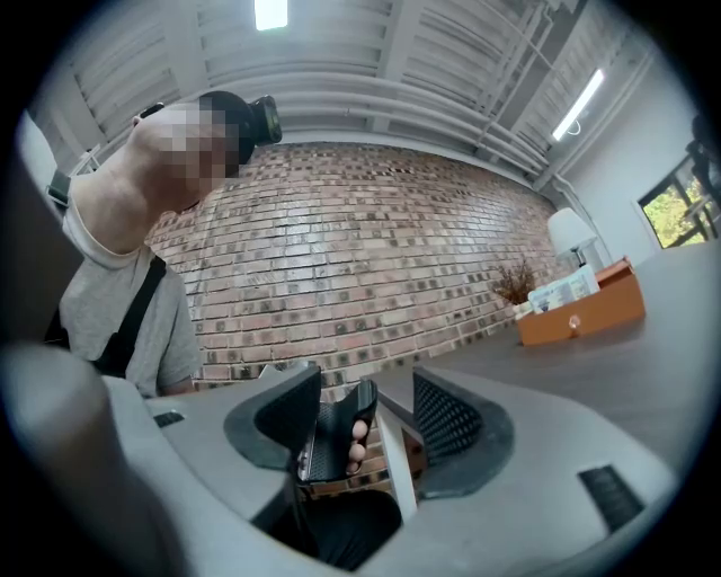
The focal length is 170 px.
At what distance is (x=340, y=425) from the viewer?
0.440 ft

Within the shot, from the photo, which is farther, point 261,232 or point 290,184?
point 290,184

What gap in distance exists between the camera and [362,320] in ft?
2.072

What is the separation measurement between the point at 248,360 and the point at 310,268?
0.417 metres

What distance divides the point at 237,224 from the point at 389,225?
0.766 meters

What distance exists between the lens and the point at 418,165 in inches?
46.31

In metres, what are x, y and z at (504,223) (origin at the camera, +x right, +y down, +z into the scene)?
(1.164, -0.516, 1.107)

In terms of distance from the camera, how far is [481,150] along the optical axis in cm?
167.7

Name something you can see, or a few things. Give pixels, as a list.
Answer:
- tissue pack [561,292]

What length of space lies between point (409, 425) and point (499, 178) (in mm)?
2596

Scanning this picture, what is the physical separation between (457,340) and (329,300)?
22.48 inches

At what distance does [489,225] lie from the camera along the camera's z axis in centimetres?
103.4

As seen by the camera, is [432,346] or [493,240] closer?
[432,346]

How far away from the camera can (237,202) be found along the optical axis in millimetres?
753

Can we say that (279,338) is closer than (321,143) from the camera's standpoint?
Yes

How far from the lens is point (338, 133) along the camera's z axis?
3.884ft

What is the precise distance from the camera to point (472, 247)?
0.901 meters

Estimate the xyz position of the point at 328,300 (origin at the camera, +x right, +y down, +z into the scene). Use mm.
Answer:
(-128, 52, 638)
